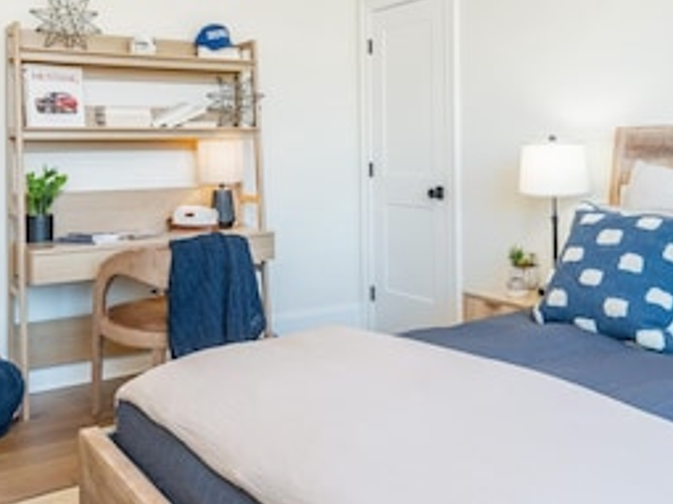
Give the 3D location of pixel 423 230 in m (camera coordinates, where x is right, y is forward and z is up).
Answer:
(0.48, 4.24, 0.13)

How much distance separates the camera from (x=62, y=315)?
398 cm

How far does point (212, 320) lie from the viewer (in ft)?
10.6

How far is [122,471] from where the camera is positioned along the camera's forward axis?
1.82 m

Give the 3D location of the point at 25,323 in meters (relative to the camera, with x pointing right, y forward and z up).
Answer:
(-1.35, 3.46, -0.29)

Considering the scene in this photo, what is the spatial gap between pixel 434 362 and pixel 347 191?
2.92 meters

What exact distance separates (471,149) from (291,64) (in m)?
1.22

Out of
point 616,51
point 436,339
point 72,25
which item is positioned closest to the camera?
point 436,339

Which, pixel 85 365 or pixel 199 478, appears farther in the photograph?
pixel 85 365

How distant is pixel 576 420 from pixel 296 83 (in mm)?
3336

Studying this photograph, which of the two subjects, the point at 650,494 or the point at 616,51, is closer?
the point at 650,494

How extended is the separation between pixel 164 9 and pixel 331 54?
3.41 ft

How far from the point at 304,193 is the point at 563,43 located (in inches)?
70.5

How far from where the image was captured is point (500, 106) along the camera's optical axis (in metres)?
3.64

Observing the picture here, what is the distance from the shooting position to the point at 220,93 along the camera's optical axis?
414 cm

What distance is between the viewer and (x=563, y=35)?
3265mm

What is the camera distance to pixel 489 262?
3.80 meters

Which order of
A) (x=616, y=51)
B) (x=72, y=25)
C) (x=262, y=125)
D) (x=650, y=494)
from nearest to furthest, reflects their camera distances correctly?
(x=650, y=494) → (x=616, y=51) → (x=72, y=25) → (x=262, y=125)

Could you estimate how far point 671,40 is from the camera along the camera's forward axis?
112 inches

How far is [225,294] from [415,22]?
1.91m

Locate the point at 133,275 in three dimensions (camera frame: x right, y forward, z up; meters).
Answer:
(-0.83, 3.23, -0.08)

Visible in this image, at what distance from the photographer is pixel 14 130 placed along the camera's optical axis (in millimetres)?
3462

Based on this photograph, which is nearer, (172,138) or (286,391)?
(286,391)
